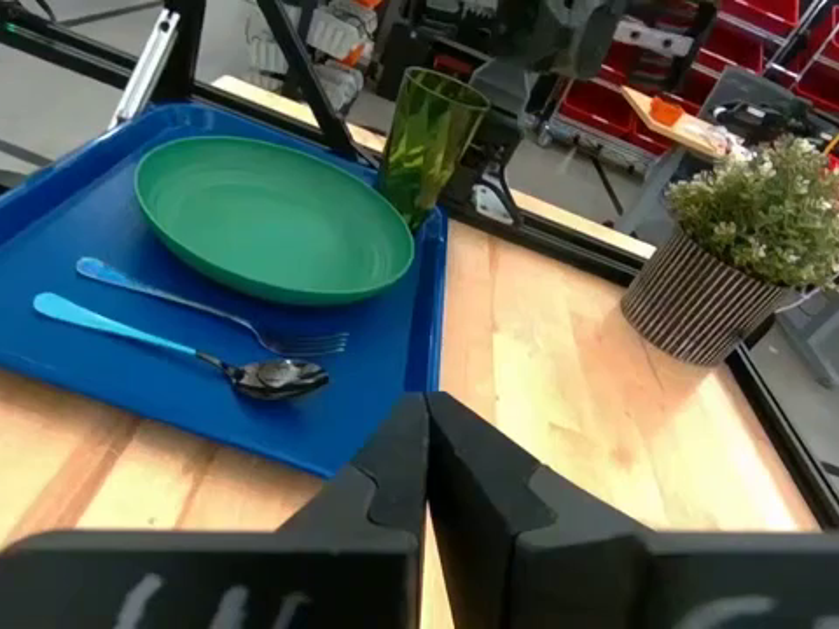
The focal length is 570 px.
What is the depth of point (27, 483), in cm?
28.1
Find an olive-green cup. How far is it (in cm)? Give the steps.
Location: (430, 142)
Endpoints: (386, 198), (454, 79)
Size in pixels = √((454 - 386)² + (198 - 79)²) = 137 px
Real size ≈ 13.2 cm
Depth = focal length · real size / size in pixels = 570 · 13.2 / 137 = 54.9 cm
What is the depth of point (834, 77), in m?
3.63
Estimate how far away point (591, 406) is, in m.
0.49
